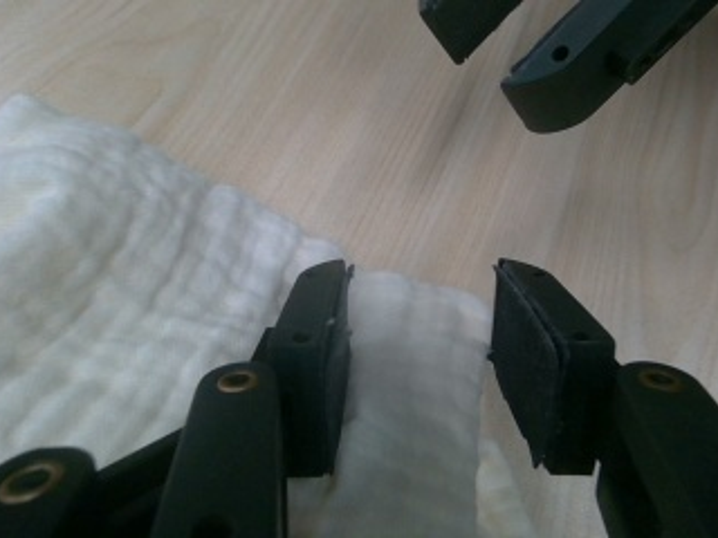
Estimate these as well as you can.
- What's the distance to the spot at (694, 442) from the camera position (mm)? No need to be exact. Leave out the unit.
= 53
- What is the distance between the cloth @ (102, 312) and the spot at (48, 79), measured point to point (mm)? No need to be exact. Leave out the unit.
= 91
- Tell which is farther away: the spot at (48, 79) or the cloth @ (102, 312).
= spot at (48, 79)
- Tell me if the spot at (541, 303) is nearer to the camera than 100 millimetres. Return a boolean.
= true
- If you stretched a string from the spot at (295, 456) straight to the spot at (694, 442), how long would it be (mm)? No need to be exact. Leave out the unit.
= 51
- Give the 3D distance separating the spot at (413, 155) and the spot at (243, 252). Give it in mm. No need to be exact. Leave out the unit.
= 64
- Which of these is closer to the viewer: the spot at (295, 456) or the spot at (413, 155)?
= spot at (295, 456)
